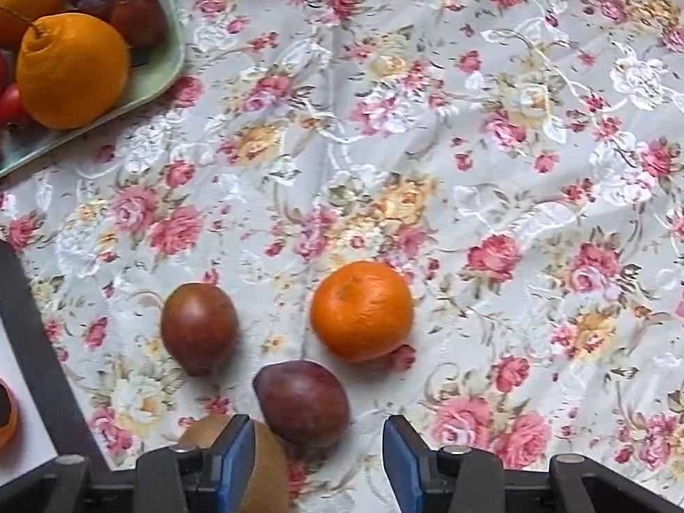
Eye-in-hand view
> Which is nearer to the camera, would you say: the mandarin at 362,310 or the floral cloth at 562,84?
the mandarin
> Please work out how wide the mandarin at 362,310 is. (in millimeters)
Looks like 41 mm.
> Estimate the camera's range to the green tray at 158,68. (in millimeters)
Its depth is about 281 mm.
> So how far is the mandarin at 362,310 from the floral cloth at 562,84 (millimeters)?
Straight line: 174 mm.
